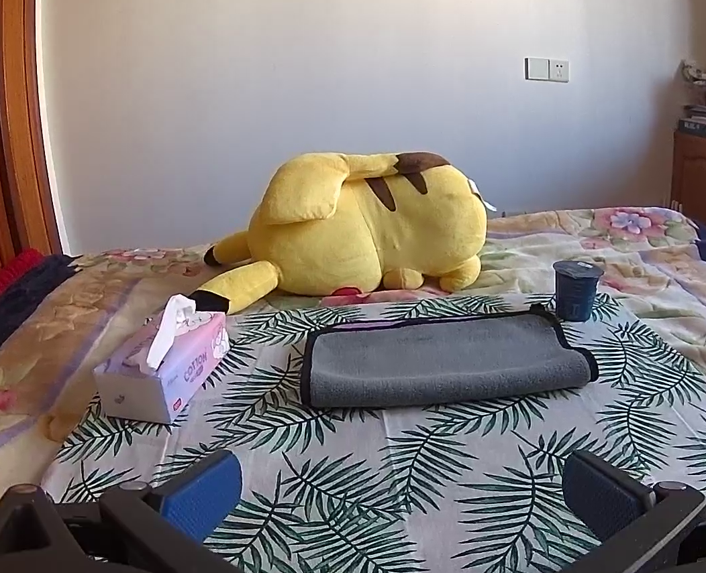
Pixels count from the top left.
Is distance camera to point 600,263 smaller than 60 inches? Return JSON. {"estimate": true}
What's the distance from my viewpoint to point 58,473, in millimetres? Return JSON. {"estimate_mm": 380}
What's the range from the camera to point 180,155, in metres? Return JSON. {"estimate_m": 1.719}
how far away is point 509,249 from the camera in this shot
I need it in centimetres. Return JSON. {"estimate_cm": 94.3}
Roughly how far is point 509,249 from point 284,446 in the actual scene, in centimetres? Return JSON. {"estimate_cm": 67.9}
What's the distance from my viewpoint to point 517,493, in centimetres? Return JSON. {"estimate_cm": 33.2}
